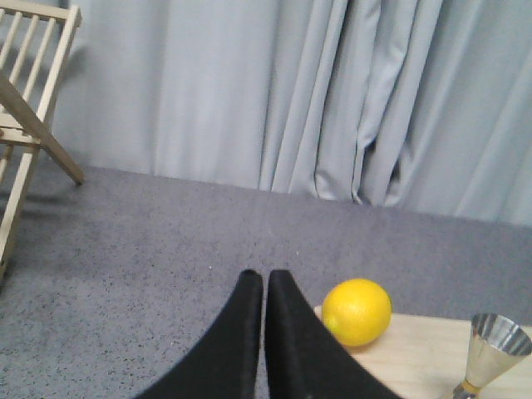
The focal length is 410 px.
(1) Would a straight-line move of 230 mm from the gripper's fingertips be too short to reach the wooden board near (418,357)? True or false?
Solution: True
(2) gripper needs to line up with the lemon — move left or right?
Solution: Right
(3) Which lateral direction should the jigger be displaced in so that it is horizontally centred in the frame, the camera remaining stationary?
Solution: Left
